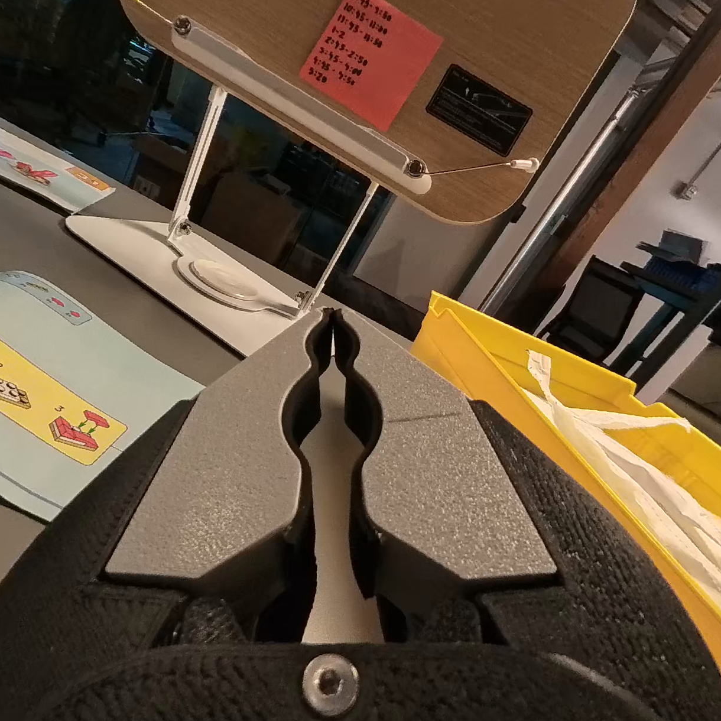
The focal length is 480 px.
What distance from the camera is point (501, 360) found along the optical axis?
38.3 cm

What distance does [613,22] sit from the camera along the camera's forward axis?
35.2cm

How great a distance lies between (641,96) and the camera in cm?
405.7

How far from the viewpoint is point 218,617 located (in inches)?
2.32

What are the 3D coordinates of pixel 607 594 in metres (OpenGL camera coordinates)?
(0.032, -0.030, -0.065)

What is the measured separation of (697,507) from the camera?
318mm

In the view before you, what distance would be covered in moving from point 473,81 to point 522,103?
4.0 cm

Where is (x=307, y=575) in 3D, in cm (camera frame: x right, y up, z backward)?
(-2.3, -9.0, -20.1)

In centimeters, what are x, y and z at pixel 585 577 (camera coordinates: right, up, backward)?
(3.0, -2.9, -6.6)

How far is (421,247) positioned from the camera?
4.129 m

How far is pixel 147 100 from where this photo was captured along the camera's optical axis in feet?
12.266

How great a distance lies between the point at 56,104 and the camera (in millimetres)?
3320

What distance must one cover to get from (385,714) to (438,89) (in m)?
0.388

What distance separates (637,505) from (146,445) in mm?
227

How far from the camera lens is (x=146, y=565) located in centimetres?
6.5
